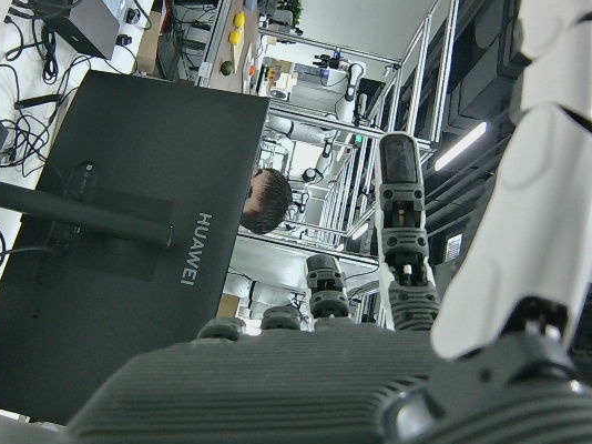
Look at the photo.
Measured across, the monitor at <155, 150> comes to 31.8 centimetres.
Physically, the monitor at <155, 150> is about 52.0 centimetres in length.
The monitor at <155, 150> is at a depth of 79.8 centimetres.
